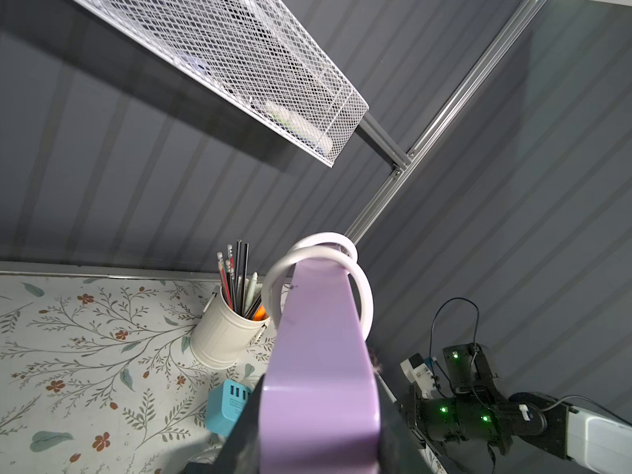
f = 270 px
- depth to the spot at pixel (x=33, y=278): 14.6 inches
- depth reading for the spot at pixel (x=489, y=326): 24.2 inches
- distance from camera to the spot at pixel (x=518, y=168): 24.6 inches
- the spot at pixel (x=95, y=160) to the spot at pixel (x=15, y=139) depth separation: 2.2 inches
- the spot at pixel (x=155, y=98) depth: 14.5 inches
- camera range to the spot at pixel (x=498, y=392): 15.1 inches
